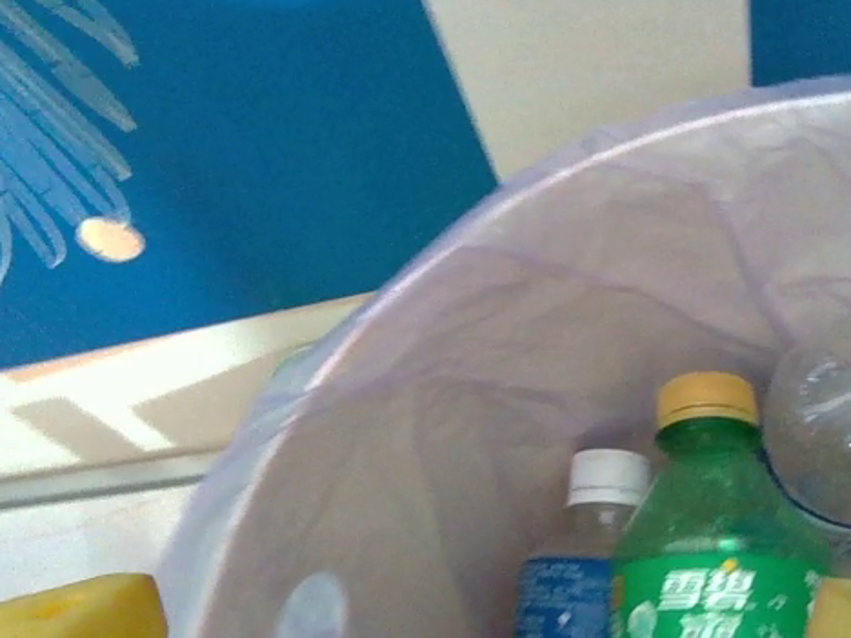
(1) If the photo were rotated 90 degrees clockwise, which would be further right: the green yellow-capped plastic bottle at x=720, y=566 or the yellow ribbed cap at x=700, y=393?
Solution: The yellow ribbed cap
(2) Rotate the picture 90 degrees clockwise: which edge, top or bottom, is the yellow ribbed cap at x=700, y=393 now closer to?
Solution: Bottom
